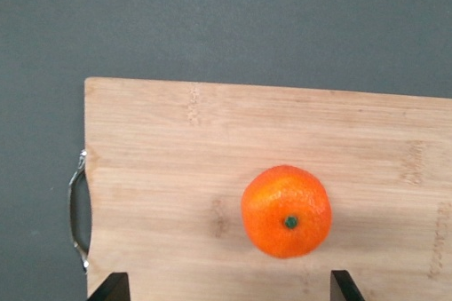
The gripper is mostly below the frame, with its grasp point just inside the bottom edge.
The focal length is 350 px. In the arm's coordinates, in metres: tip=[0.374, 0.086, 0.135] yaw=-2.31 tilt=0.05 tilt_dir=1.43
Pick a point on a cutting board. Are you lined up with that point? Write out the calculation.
Cutting board: at (176, 148)
Spot straight below the gripper: (244, 235)
Gap right in the picture ≈ -0.059 m
Gap up in the picture ≈ 0.061 m
Picture right, in the arm's axes = (cos(yaw), sin(yaw)) = (cos(-2.31), sin(-2.31)) = (-0.674, -0.739)
Picture up, in the arm's axes = (-sin(yaw), cos(yaw)) = (0.739, -0.674)
Move = gap right * picture right + gap up * picture up = -0.059 * (-0.674, -0.739) + 0.061 * (0.739, -0.674) = (0.085, 0.002) m
New position = tip + move = (0.374, 0.086) + (0.085, 0.002) = (0.459, 0.088) m
Distance to move = sqrt(0.085^2 + 0.002^2) = 0.085 m
Lined up (within 0.02 m)? 0.085 >= 0.02, so no
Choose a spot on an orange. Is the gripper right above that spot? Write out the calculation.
Orange: at (284, 204)
Spot straight below the gripper: (244, 235)
Gap right in the picture ≈ 0.028 m
Gap up in the picture ≈ 0.026 m
Picture right, in the arm's axes = (cos(yaw), sin(yaw)) = (cos(-2.31), sin(-2.31)) = (-0.674, -0.739)
Picture up, in the arm's axes = (-sin(yaw), cos(yaw)) = (0.739, -0.674)
Move = gap right * picture right + gap up * picture up = 0.028 * (-0.674, -0.739) + 0.026 * (0.739, -0.674) = (0.000, -0.038) m
New position = tip + move = (0.374, 0.086) + (0.000, -0.038) = (0.374, 0.048) m
Distance to move = sqrt(0.000^2 + (-0.038)^2) = 0.038 m
Lined up (within 0.02 m)? 0.038 >= 0.02, so no
